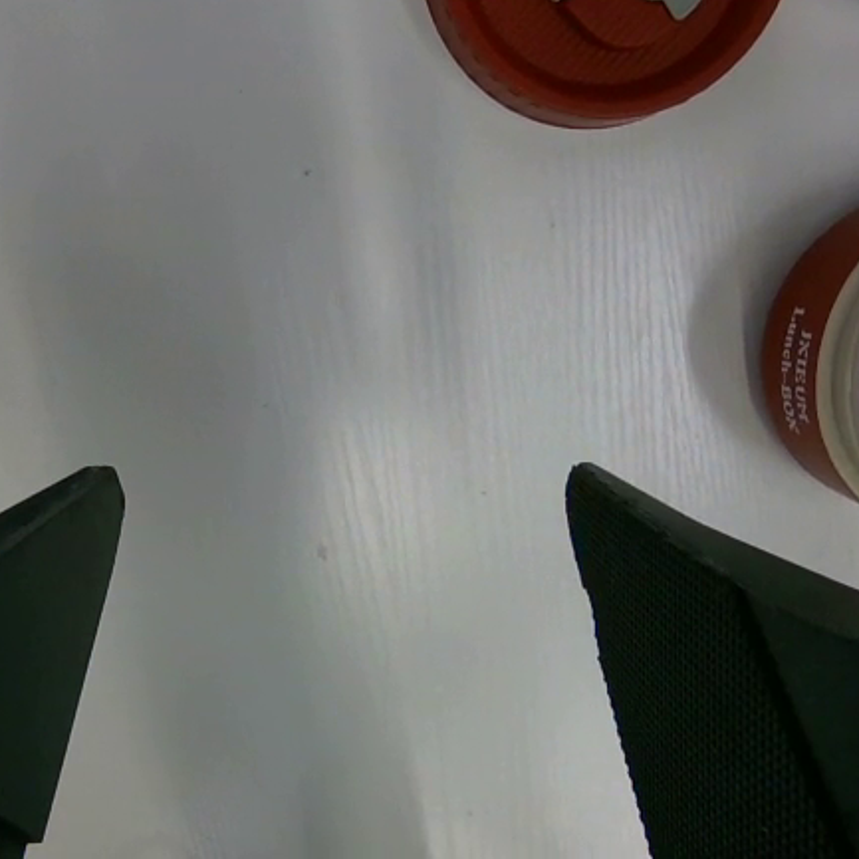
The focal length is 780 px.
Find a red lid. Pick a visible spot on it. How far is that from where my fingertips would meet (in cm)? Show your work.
Where the fingertips would meet: at (336, 484), depth ~ 14.9 cm
Red lid: at (592, 16), depth ~ 23.8 cm
Forward = object depth - fingertip depth = 23.8 - 14.9 = 8.9 cm
Right of the fingertips ~ 8.0 cm
Down from the fingertips ~ -13.3 cm
Total distance = sqrt(forward**2 + right**2 + down**2) = sqrt(8.9**2 + 8.0**2 + (-13.3)**2) = 17.9 cm
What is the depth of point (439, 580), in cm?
28.8
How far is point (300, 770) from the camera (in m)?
0.301
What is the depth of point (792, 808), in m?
0.074
